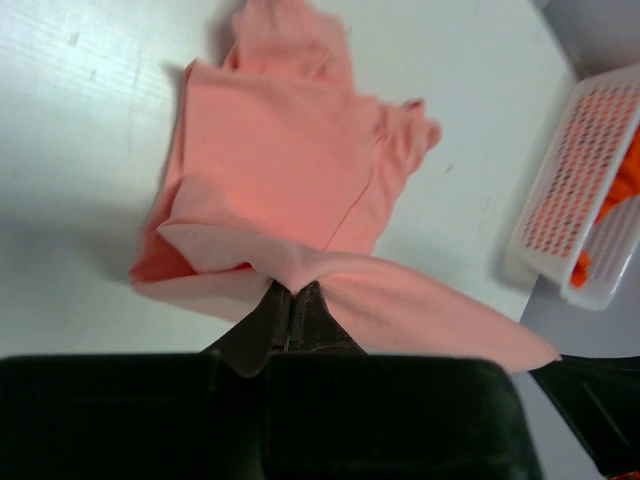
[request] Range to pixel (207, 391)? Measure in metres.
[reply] 0.04 m.
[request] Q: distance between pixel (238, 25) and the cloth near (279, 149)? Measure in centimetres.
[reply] 9 cm.
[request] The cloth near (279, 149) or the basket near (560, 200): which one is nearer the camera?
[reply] The cloth.
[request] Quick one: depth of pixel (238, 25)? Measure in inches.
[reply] 10 in.
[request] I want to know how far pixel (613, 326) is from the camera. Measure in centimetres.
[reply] 67 cm.
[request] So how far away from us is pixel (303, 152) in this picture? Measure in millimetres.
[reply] 319 mm.
